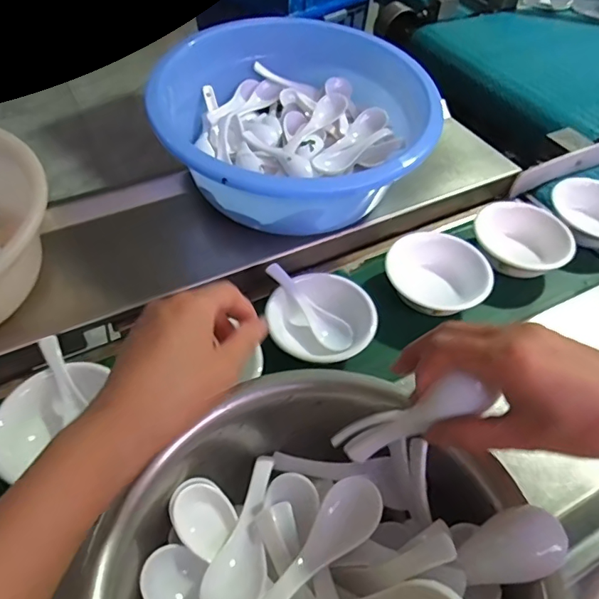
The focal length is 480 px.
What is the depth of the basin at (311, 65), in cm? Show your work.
Edge pixels: (148, 119), (444, 119)
Physical size ~ 36.3 cm
Apparent size = 444 - 148 = 296 px
Depth = focal length * physical size / apparent size = 480 * 36.3 / 296 = 58.9 cm
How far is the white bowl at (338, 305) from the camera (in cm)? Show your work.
Edge pixels: (265, 318), (378, 318)
Physical size ~ 12.0 cm
Apparent size = 378 - 265 = 113 px
Depth = focal length * physical size / apparent size = 480 * 12.0 / 113 = 51.0 cm
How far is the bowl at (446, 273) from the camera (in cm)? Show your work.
Edge pixels: (385, 273), (493, 273)
Physical size ~ 12.3 cm
Apparent size = 493 - 385 = 108 px
Depth = focal length * physical size / apparent size = 480 * 12.3 / 108 = 54.7 cm
